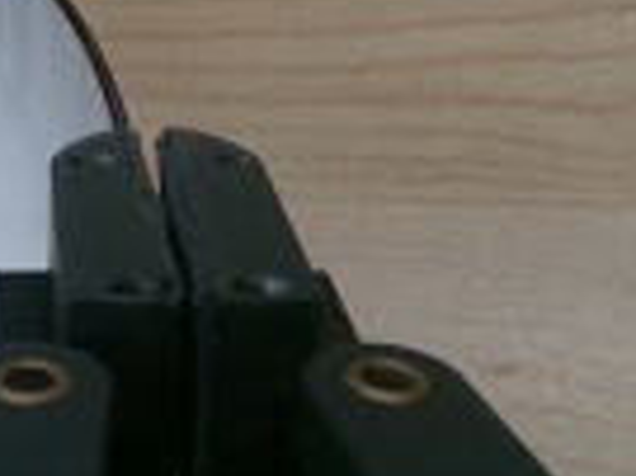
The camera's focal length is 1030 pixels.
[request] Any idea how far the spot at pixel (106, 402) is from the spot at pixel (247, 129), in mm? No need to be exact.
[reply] 128 millimetres
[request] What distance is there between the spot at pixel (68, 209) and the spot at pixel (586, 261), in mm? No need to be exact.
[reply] 104 millimetres
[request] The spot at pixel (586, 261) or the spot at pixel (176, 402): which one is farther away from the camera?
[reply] The spot at pixel (586, 261)
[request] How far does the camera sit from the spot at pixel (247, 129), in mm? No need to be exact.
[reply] 193 millimetres
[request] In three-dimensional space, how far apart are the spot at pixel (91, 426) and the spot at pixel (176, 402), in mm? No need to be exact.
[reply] 15 millimetres
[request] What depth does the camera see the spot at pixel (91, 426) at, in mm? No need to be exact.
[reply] 66 millimetres
